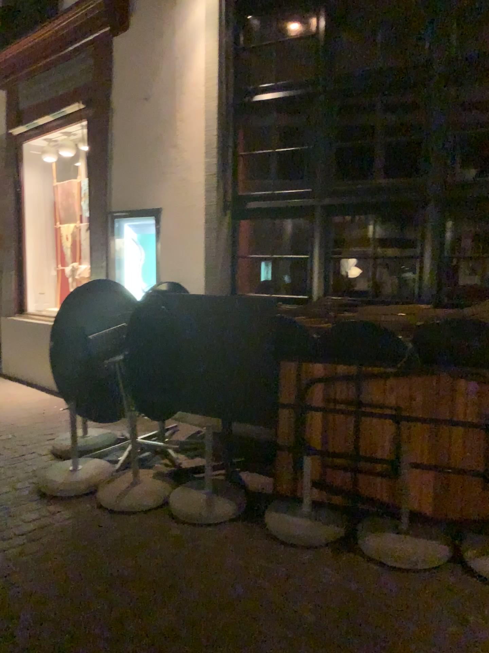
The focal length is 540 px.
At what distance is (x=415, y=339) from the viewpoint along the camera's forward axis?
287 centimetres

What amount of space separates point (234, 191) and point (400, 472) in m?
2.58

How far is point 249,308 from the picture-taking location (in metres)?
3.25

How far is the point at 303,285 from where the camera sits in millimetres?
4242

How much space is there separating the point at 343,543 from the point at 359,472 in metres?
0.37

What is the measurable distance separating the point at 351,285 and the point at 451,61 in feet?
5.36

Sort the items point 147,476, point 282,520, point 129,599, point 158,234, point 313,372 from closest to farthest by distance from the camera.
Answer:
point 129,599 < point 282,520 < point 313,372 < point 147,476 < point 158,234

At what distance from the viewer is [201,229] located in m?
4.30

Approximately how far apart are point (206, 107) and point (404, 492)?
10.2 feet

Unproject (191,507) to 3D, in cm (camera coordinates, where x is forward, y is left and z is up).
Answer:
(294, 28, -102)

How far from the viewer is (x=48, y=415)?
4500mm

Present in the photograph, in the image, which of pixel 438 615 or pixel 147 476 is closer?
pixel 438 615

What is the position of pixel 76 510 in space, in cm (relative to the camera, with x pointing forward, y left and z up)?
(308, 95, -108)

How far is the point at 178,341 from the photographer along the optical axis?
3.55m

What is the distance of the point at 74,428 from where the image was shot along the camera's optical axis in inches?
143

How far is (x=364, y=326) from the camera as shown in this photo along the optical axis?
3070 millimetres

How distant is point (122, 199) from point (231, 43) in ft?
5.27

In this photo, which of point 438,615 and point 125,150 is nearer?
point 438,615

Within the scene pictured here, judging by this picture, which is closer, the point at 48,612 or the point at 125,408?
the point at 48,612

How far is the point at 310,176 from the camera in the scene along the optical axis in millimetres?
4113

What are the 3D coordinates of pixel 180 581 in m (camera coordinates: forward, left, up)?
(2.43, 0.28, -1.17)

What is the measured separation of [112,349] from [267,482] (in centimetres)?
140

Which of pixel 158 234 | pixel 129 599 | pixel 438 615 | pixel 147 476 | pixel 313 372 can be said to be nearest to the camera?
pixel 438 615
